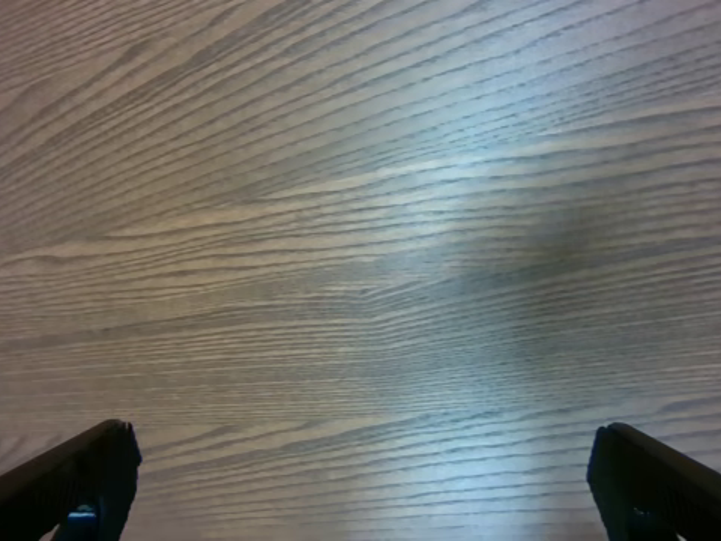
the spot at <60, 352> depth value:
16 inches.
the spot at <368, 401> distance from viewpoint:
13 inches.
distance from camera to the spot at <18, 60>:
14 inches.
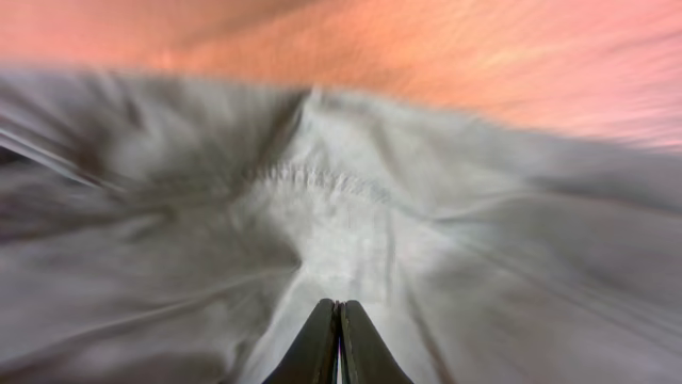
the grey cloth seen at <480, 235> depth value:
8 inches.
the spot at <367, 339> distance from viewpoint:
3 inches.
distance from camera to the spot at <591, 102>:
6 inches.
